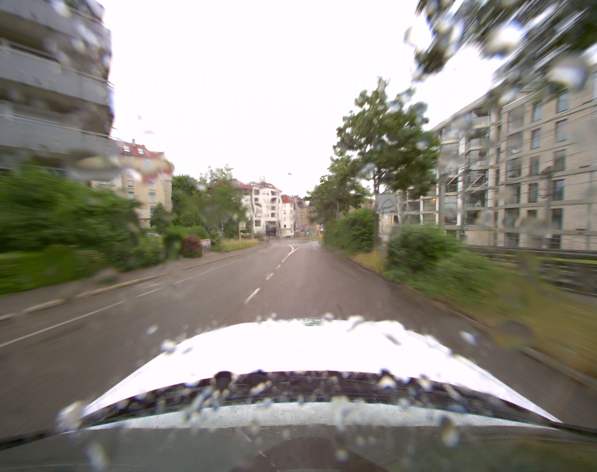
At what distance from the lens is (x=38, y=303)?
5.62 metres

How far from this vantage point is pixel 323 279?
27.1 feet

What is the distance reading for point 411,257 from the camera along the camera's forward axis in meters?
6.75

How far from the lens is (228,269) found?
37.6ft

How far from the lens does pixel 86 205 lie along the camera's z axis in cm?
891

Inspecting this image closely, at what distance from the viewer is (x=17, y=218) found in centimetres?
658

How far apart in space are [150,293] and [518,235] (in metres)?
38.0

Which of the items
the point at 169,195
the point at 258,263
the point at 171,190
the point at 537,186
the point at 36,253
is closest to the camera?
the point at 36,253

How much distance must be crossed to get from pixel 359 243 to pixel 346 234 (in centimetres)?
169

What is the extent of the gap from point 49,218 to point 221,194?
1242 inches

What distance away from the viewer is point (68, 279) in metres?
7.68

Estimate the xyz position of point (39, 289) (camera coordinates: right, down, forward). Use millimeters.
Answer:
(-8079, 1649, 6848)

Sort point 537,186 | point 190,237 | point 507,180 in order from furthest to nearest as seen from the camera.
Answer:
point 507,180 > point 537,186 > point 190,237

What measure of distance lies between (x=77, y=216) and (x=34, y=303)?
4319 millimetres

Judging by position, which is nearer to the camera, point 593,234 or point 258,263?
point 258,263

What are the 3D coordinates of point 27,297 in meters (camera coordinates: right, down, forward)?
(-7.49, 1.69, 6.08)

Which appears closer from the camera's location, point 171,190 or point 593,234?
point 593,234

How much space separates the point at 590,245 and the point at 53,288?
36.6 m

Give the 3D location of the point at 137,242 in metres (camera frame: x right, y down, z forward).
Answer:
(-8.16, 0.38, 11.00)

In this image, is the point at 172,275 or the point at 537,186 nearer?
the point at 172,275

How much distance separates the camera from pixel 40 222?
705 cm

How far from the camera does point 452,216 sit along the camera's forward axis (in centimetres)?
3975

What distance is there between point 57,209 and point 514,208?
133ft
